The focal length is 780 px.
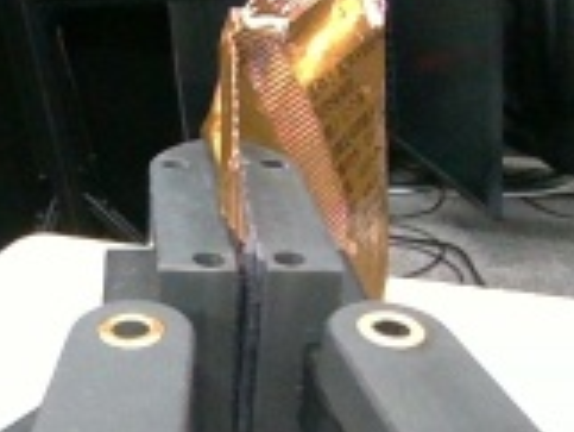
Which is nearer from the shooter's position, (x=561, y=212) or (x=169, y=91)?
(x=169, y=91)

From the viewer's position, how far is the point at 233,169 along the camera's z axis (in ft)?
0.334

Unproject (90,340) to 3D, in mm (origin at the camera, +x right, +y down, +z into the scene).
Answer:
(-18, 12, 71)

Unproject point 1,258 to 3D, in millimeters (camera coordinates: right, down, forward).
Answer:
(-235, 36, 611)

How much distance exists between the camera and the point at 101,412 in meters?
0.062

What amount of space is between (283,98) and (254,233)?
33mm

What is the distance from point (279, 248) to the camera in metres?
0.086

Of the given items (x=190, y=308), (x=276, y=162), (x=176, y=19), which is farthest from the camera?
(x=176, y=19)

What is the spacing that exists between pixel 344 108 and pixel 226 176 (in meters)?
0.027

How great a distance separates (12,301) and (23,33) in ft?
3.260

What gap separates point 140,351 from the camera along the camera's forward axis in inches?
2.76

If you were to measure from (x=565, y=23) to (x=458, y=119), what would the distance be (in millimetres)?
382

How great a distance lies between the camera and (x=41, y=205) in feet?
5.192

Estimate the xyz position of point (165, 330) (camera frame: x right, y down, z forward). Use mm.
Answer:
(-12, 11, 74)

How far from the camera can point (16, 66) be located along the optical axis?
1.442 meters

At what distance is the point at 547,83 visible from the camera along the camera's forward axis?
2.008m

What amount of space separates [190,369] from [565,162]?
6.904 feet

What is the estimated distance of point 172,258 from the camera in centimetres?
8.4

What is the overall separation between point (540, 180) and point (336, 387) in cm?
212.0

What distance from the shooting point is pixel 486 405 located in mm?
67

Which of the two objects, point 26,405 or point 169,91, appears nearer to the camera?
point 26,405

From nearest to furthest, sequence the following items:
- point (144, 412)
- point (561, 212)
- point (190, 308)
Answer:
point (144, 412), point (190, 308), point (561, 212)

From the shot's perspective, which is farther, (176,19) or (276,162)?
(176,19)
